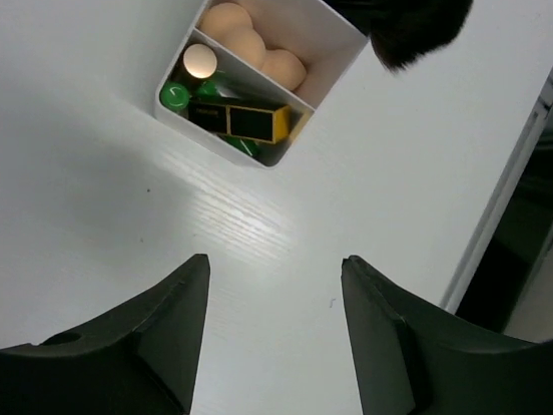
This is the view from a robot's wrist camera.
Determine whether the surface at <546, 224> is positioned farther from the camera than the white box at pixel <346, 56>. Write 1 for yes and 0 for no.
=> 1
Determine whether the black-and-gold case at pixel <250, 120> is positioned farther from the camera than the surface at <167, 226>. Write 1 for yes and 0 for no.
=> 0
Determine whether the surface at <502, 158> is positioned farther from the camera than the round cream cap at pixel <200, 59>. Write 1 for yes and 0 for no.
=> 1
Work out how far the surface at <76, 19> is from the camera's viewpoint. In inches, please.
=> 11.3
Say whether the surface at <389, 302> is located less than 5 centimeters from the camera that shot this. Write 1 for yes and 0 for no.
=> 0
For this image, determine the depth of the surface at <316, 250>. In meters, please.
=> 0.372
